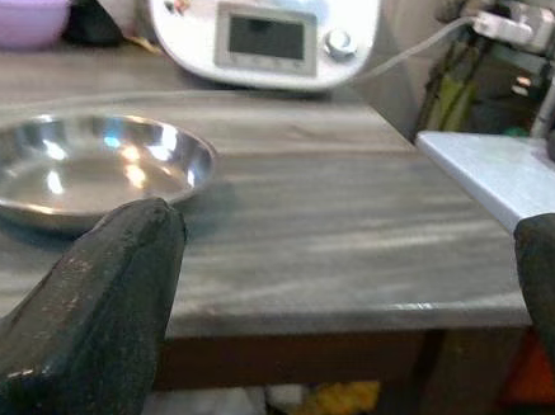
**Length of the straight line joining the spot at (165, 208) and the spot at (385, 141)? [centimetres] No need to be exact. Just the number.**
47

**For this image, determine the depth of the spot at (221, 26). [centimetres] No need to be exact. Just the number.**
61

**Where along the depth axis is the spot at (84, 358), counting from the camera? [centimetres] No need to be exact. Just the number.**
6

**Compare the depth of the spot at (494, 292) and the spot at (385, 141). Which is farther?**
spot at (385, 141)

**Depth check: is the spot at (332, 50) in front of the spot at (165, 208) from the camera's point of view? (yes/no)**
No.

